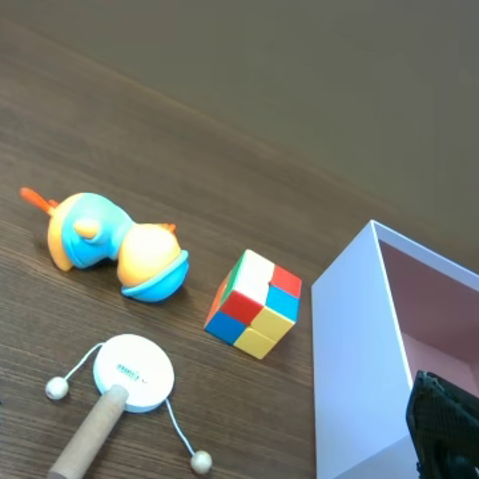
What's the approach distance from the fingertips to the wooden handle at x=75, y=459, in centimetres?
About 6.8 centimetres.

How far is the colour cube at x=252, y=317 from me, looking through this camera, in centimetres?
Roughly 29.8 centimetres from the viewpoint.

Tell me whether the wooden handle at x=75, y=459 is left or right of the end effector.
Left, I think.

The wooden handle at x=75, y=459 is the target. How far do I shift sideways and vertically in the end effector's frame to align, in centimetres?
Shift 6.1 centimetres left and 11.4 centimetres down.

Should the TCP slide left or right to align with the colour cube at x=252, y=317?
That's right.

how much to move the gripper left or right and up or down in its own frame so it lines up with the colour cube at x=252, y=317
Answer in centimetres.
Move the gripper 3.4 centimetres right and 10.7 centimetres down.

